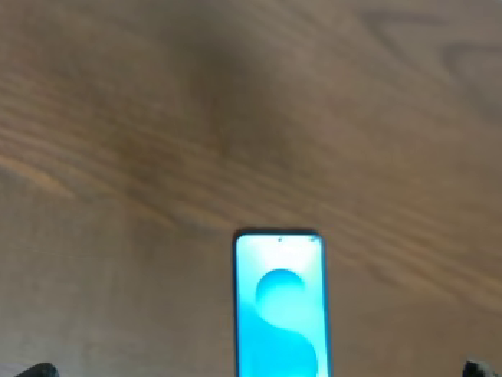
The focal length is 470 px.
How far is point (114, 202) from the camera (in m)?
0.342
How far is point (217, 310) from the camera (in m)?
0.353
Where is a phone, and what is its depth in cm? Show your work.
Location: (279, 256)
Edges: (236, 337), (328, 334)
Size in pixels = √((328 − 236)² + (337 − 334)²) = 92 px
Actual size ≈ 7.4 cm
Depth = focal length × actual size ÷ size in pixels = 470 × 7.4 ÷ 92 = 37.8 cm
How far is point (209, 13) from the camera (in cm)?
39.4
